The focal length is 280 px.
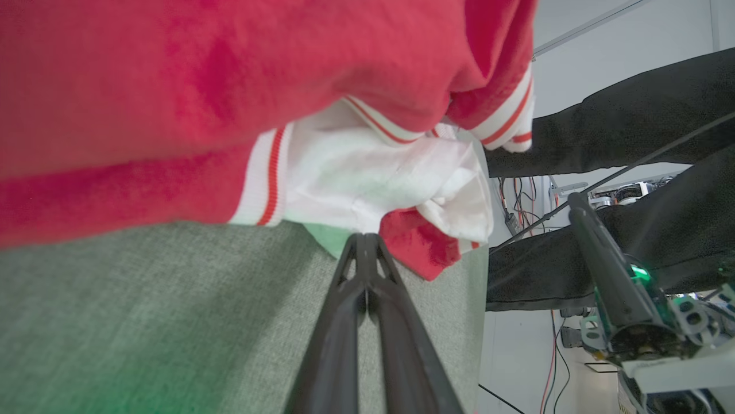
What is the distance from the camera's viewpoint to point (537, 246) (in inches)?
22.65

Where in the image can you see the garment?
(173, 86)
